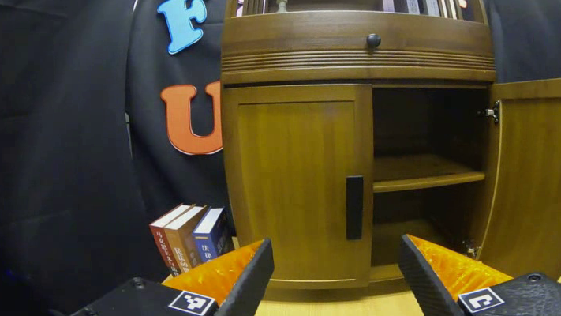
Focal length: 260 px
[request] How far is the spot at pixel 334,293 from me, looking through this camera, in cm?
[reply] 60
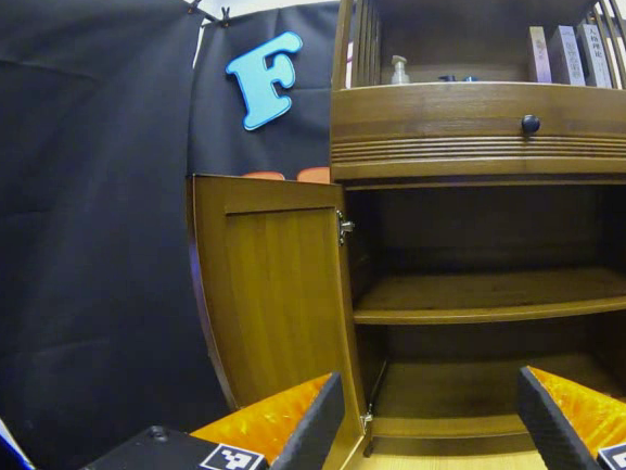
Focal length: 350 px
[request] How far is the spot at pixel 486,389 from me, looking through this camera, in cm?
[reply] 63
